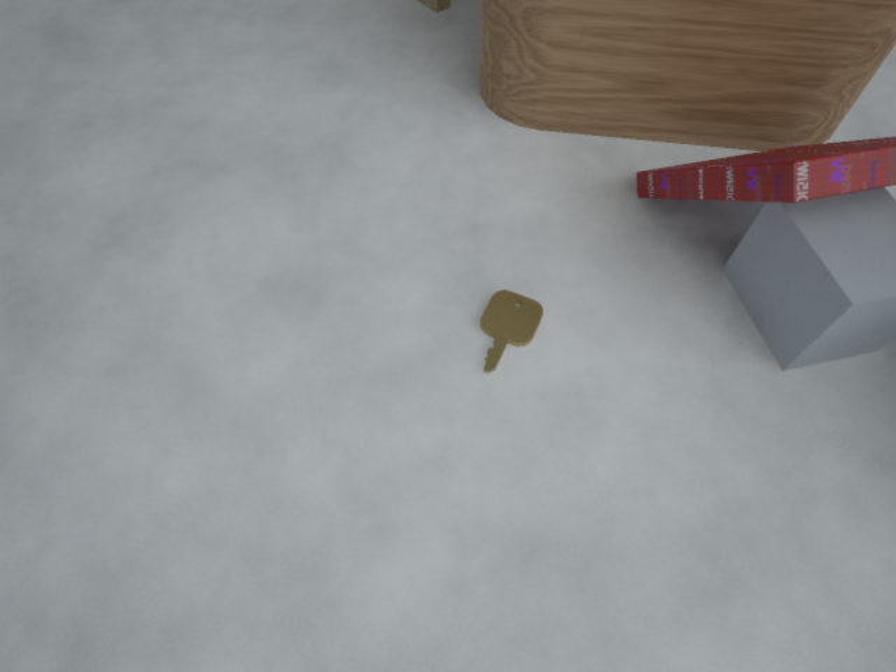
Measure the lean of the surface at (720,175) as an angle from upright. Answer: 0°
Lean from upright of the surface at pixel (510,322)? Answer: 90°
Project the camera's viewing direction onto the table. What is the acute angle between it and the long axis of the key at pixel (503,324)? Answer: 25°
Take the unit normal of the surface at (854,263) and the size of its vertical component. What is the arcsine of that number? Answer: 90°
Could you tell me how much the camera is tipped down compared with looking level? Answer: 59°
